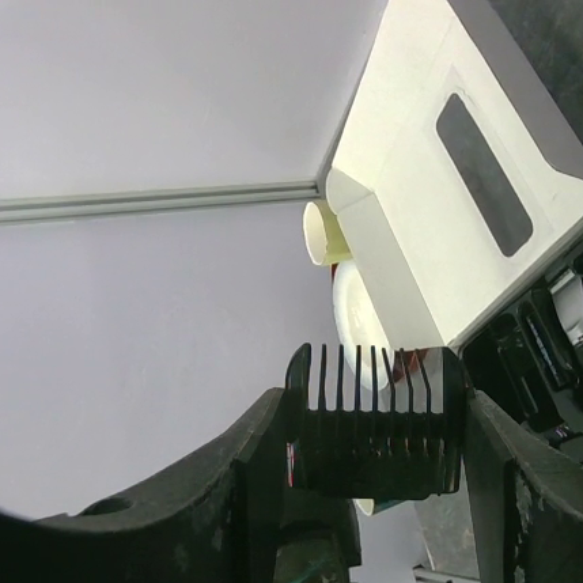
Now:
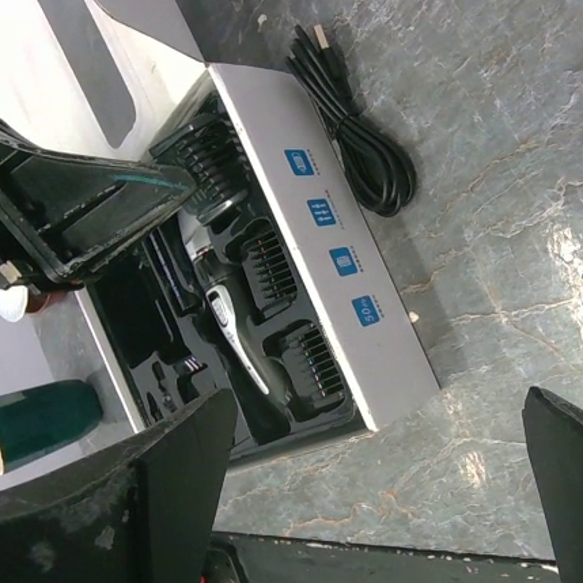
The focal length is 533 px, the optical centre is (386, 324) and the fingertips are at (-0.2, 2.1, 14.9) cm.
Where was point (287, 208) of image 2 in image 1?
out of view
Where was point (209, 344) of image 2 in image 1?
out of view
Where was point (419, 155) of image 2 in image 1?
out of view
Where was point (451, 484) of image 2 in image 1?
out of view
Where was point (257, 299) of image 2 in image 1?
out of view
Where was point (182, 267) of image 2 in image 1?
[561, 349]
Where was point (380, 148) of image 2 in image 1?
out of view
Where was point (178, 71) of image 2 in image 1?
[582, 196]
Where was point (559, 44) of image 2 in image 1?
out of view
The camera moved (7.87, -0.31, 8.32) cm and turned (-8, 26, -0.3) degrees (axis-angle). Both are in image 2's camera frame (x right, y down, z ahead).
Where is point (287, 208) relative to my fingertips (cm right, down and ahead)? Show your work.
Match in image 1: out of view, so can't triangulate
Depth by eye ≈ 27.5 cm
Right of the camera = (x - centre x) × depth / focal length = (287 - 386) × 27.5 / 533 = -5.1 cm
Down from the camera = (y - centre y) × depth / focal length = (208 - 324) × 27.5 / 533 = -6.0 cm
Offset = (right, down, depth) - fingertips = (-5.1, -6.0, 27.5) - (-0.2, 2.1, 14.9) = (-4.9, -8.1, 12.6) cm
Between the fingers? no
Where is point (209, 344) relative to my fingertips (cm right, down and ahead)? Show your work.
Match in image 1: out of view, so can't triangulate
Depth by eye ≈ 36.0 cm
Right of the camera = (x - centre x) × depth / focal length = (209 - 386) × 36.0 / 533 = -12.0 cm
Down from the camera = (y - centre y) × depth / focal length = (344 - 324) × 36.0 / 533 = 1.4 cm
Offset = (right, down, depth) - fingertips = (-12.0, 1.4, 36.0) - (-0.2, 2.1, 14.9) = (-11.8, -0.7, 21.1) cm
Between the fingers? no
